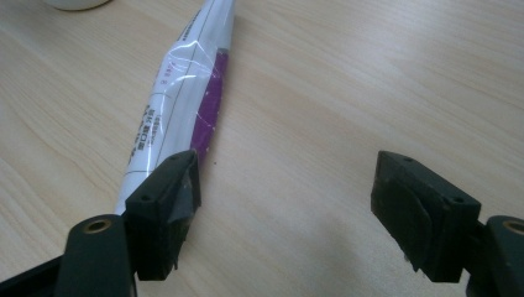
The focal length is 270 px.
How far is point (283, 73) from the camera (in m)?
0.18
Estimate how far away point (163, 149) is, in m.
0.13
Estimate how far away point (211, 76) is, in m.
0.16
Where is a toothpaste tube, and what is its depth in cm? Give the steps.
Pixel: (181, 114)
Edge pixels: (149, 98), (215, 119)
Size in the image = √((215 − 149)² + (119 − 98)²) = 69 px
Physical size ≈ 3.6 cm
Depth = focal length × physical size ÷ size in the image = 270 × 3.6 ÷ 69 = 14.1 cm
